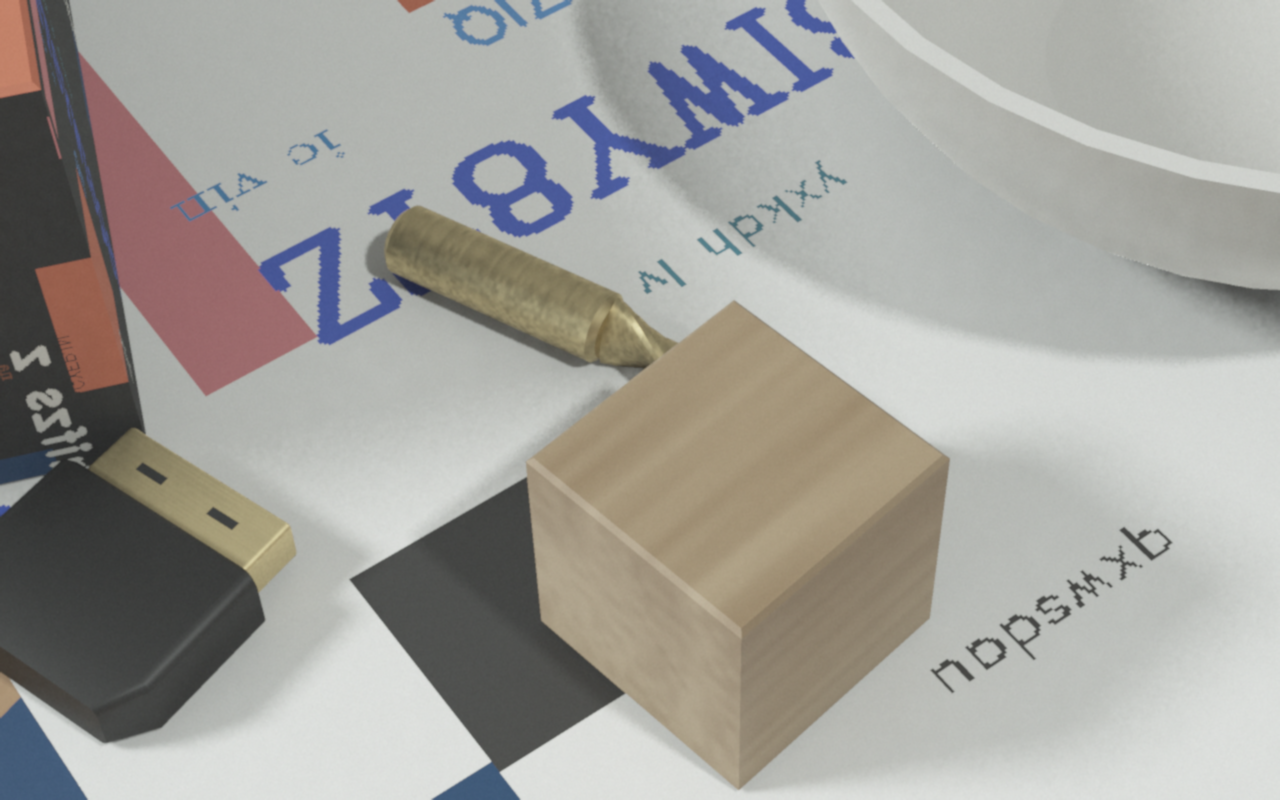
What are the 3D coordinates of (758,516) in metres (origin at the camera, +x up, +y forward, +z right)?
(-0.013, 0.277, 0.014)

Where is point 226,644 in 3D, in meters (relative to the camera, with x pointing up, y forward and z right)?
(-0.031, 0.304, -0.052)

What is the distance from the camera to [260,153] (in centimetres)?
36.4

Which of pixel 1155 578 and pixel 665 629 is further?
pixel 1155 578

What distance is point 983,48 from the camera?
0.366m

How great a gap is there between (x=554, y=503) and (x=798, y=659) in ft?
0.111

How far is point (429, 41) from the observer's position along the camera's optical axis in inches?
14.89

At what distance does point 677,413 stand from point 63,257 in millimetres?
78

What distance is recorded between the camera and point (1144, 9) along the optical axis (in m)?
0.373

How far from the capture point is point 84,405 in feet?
1.041

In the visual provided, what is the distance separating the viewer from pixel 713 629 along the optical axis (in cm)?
27.1

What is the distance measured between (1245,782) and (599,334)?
0.103 m

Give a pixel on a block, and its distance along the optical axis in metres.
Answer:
(736, 539), 0.275 metres

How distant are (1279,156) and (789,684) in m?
0.122

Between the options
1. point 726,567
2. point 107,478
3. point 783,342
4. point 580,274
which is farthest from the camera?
point 580,274

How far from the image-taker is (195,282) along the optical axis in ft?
1.142

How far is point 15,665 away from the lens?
30.0cm

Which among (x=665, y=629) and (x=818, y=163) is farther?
(x=818, y=163)
